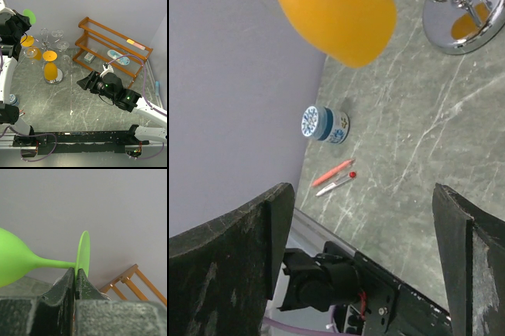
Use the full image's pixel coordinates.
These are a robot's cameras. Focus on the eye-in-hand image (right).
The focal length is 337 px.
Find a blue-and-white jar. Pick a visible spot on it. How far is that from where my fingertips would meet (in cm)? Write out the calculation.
Where the fingertips would meet: at (362, 194), depth ≈ 14.9 cm
Blue-and-white jar: at (324, 123), depth ≈ 61.5 cm
Forward = object depth − fingertip depth = 61.5 − 14.9 = 46.6 cm
Right of the fingertips ≈ -8.7 cm
Down from the fingertips ≈ -7.0 cm
Distance = √(forward² + right² + down²) = √(46.6² + (-8.7)² + (-7.0)²) = 47.9 cm
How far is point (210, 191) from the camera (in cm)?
67.8
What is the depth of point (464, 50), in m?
0.462
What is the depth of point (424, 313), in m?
0.453
